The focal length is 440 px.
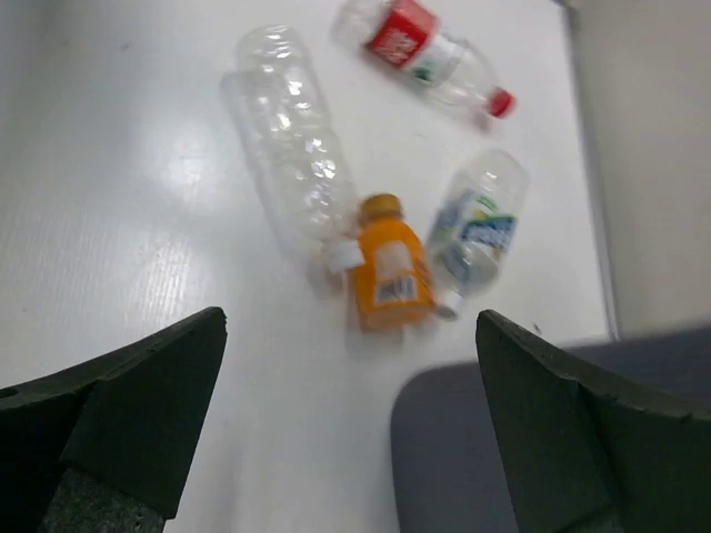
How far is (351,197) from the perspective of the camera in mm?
423

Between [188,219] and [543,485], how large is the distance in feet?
1.03

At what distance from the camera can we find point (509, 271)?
515 millimetres

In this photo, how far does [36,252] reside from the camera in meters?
0.28

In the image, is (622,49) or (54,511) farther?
(622,49)

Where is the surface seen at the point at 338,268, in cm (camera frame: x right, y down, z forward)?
(-2.2, 0.4, 35.6)

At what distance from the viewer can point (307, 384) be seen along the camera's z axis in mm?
356

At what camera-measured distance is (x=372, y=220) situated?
395 millimetres

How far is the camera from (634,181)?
0.65 metres

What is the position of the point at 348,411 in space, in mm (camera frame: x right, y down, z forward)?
(-15, 125, 369)

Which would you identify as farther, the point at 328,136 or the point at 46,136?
the point at 328,136

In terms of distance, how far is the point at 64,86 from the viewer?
31.5 cm

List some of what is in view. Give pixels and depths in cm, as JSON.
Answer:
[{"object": "red-labelled bottle", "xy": [417, 44], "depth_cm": 45.7}]

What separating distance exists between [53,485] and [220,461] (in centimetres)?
26.8

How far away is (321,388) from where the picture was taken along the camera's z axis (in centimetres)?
36.2

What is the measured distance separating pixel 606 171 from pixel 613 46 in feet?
0.72

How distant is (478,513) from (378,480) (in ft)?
0.36

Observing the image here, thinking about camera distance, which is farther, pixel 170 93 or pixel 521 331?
pixel 170 93
